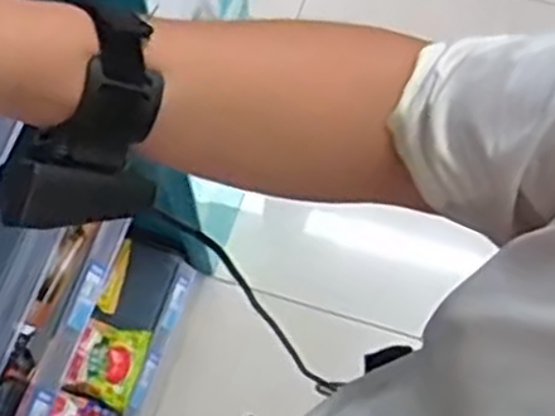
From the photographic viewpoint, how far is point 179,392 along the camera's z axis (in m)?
1.795

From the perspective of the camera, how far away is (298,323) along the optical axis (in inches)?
65.12

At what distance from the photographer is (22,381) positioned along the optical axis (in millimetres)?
1164

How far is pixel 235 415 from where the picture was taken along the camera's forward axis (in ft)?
5.962

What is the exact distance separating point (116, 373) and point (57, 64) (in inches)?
45.86

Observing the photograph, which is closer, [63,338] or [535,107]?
[535,107]

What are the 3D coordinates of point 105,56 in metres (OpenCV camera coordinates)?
(-0.074, -0.065, 0.378)

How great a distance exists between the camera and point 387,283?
63.03 inches

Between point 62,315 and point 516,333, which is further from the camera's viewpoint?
point 62,315

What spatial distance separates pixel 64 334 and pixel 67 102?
35.93 inches

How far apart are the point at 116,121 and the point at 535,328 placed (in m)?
0.197

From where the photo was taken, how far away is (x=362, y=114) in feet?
1.466

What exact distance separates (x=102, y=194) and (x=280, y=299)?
1.253 metres

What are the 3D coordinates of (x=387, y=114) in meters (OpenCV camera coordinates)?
(0.056, -0.048, 0.448)

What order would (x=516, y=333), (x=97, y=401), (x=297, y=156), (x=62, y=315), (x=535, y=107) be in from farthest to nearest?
(x=97, y=401) → (x=62, y=315) → (x=297, y=156) → (x=535, y=107) → (x=516, y=333)

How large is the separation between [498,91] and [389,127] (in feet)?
0.235

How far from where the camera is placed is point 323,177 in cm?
46.1

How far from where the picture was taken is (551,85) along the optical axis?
371 millimetres

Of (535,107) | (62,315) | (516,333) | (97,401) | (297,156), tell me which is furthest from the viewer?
(97,401)

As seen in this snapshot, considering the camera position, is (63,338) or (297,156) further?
(63,338)

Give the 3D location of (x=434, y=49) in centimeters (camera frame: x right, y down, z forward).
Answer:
(8.1, -8.1, 45.4)

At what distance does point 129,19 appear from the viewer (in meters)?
0.378

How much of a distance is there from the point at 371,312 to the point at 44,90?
130.8 cm
